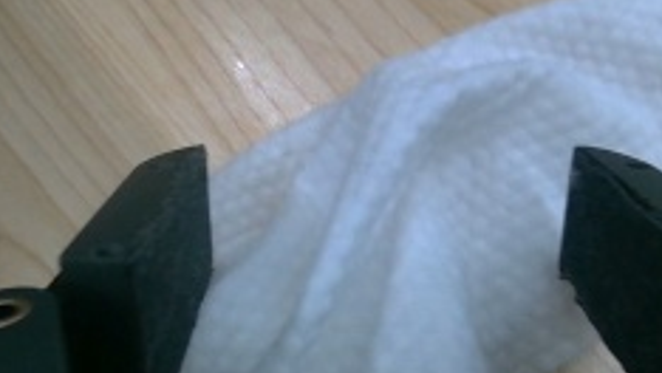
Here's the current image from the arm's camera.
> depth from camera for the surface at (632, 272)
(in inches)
The depth is 3.0 in.
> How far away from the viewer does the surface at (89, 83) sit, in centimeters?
That's 13.4 cm.
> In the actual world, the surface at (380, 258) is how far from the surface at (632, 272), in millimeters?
Around 33 mm.
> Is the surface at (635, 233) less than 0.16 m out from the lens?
yes
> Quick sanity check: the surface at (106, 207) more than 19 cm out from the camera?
no
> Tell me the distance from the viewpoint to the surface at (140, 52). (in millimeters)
The surface at (140, 52) sits about 137 mm away.
